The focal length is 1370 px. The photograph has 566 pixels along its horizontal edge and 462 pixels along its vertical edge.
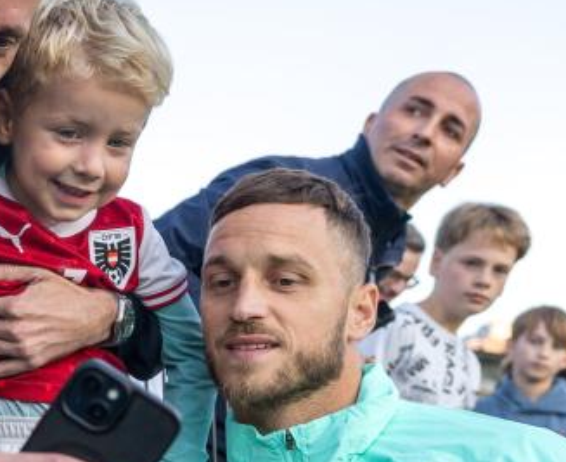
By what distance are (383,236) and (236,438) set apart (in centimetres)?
183

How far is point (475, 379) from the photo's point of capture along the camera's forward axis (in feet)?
21.4

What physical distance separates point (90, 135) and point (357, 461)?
95 cm

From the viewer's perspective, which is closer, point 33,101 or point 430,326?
point 33,101

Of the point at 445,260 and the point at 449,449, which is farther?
the point at 445,260

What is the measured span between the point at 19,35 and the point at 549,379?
4962 millimetres

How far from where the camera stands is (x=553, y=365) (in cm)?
720

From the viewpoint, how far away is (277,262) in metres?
3.18

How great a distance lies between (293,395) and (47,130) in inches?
32.2

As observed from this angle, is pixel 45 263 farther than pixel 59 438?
Yes

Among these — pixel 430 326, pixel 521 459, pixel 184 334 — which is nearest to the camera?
pixel 521 459

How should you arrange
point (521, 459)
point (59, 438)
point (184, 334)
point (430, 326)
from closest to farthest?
point (59, 438) → point (521, 459) → point (184, 334) → point (430, 326)

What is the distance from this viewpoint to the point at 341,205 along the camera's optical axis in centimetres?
339

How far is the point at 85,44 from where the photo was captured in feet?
10.3

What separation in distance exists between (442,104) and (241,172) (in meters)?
1.14

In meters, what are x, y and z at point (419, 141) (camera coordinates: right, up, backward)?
(0.49, 0.32, -5.00)

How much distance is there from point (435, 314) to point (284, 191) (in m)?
3.27

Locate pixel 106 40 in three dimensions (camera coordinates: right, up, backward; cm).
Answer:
(-41, 44, -316)

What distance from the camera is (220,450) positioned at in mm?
3846

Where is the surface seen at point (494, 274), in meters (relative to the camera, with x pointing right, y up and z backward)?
(1.01, -0.21, -6.62)

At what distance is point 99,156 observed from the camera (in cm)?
308

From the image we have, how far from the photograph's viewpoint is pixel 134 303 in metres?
3.24

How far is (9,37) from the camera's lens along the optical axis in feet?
9.23
